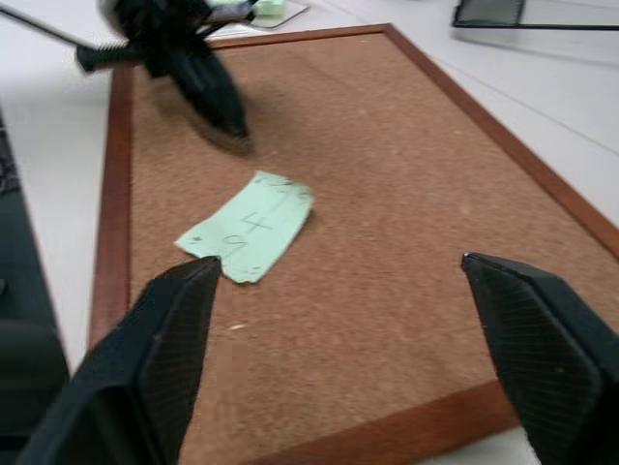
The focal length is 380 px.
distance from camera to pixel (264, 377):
166 millimetres
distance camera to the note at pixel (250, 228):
221 millimetres
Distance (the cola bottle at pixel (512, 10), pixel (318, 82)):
no cola bottle in this image
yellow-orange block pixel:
no yellow-orange block in view
